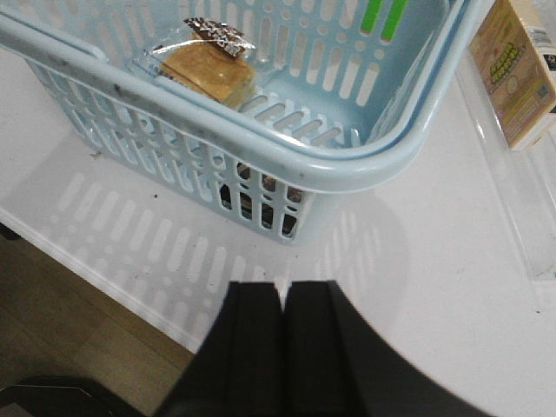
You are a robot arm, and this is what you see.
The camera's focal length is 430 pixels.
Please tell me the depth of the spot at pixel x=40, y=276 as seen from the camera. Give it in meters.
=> 1.123 m
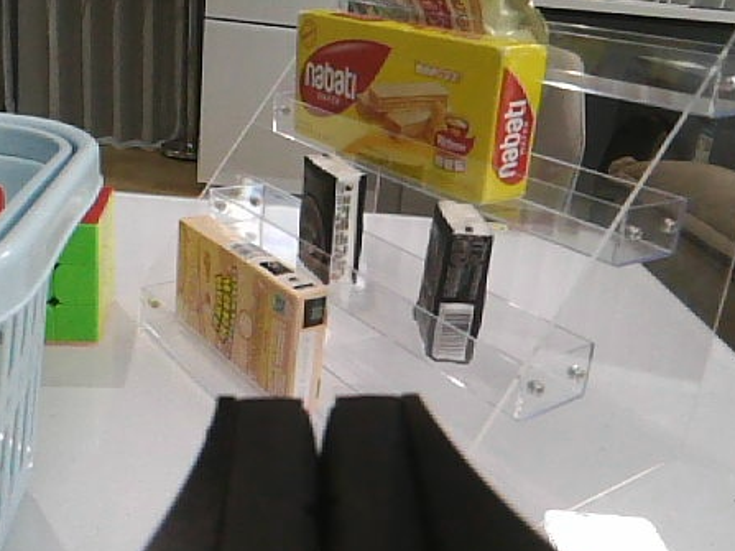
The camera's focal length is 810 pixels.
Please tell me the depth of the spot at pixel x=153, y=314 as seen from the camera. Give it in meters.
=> 0.606 m
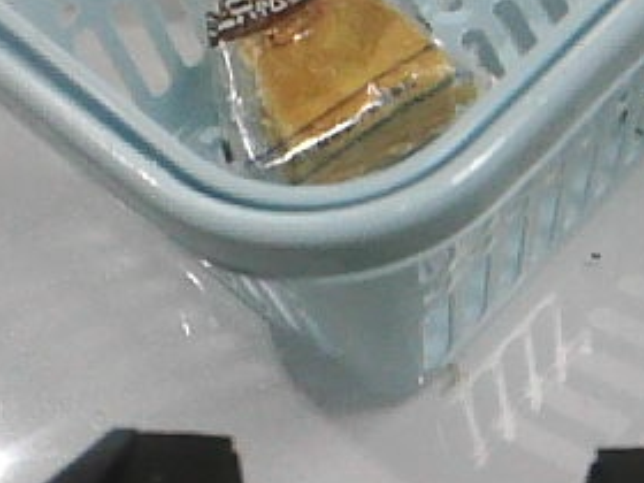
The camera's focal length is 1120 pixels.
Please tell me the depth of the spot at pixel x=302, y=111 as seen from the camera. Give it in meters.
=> 0.433 m
